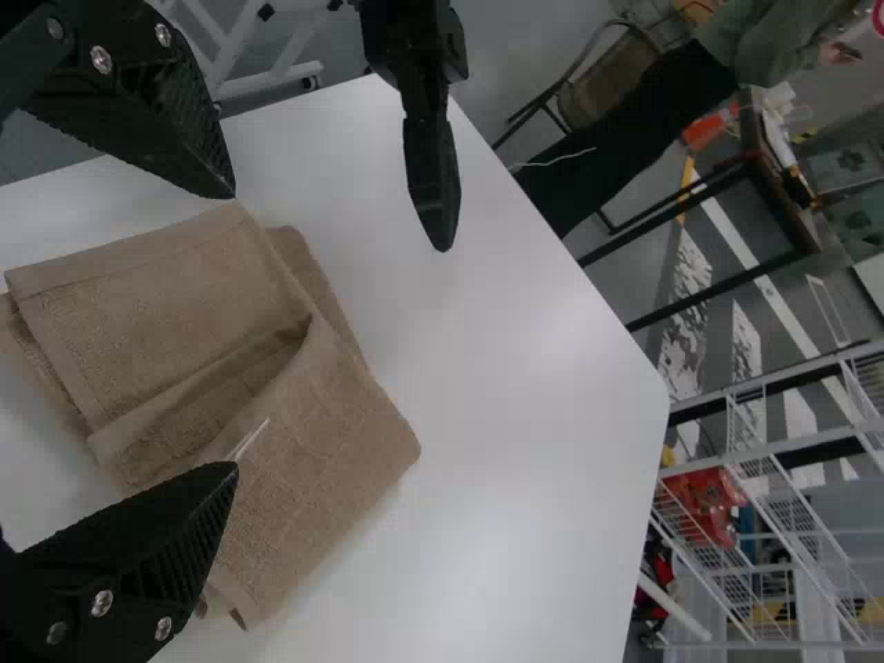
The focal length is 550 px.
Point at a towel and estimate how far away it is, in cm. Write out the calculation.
Pixel: (185, 341)
Edge pixels: (112, 244), (347, 529)
Apparent span = sqrt((347 - 112)^2 + (529 - 244)^2) = 369 px
Real span ≈ 22.9 cm
Depth = focal length * real span / apparent span = 550 * 22.9 / 369 = 34.1 cm
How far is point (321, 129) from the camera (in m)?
0.526
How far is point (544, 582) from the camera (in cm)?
47.8
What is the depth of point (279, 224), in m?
0.446
